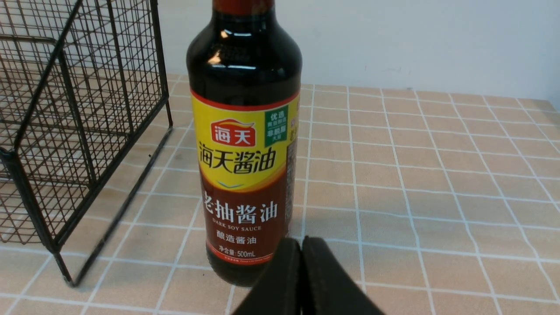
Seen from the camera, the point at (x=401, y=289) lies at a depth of 29.9 centimetres.
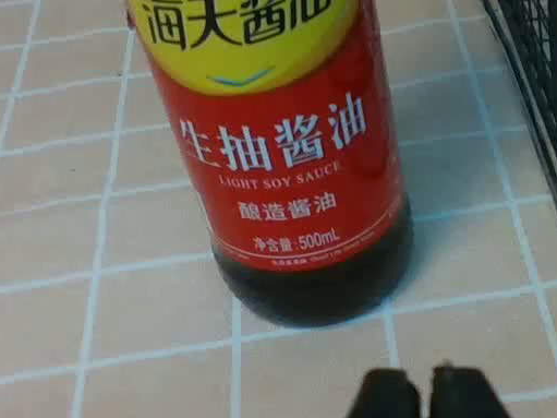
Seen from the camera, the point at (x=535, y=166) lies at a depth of 34.9 centimetres.
